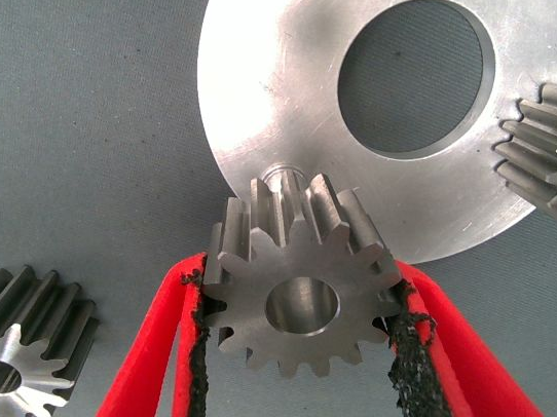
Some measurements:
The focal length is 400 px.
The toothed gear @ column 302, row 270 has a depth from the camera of 3.1 inches.
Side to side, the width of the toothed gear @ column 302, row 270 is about 1.5 inches.
